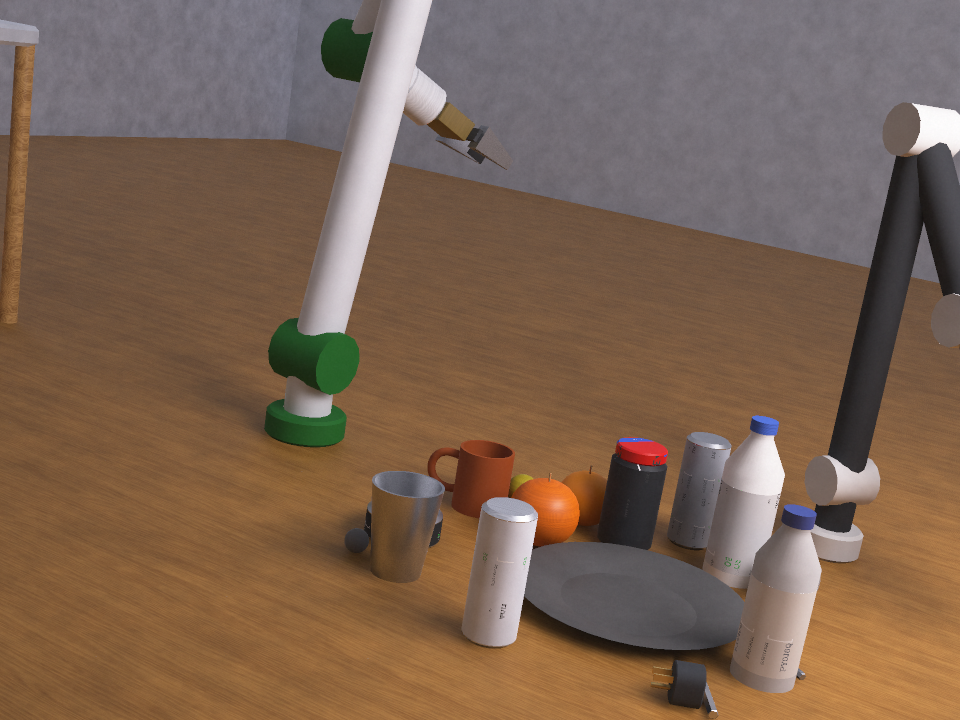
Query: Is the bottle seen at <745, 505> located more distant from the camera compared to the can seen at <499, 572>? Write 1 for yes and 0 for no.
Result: 1
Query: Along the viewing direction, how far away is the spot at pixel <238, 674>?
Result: Looks like 1.06 m.
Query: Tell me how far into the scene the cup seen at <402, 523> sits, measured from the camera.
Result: It's 1.25 m away.
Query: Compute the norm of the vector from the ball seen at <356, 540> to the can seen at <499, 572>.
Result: Just about 0.23 m.
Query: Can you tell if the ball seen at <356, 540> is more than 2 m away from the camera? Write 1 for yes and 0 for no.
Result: 0
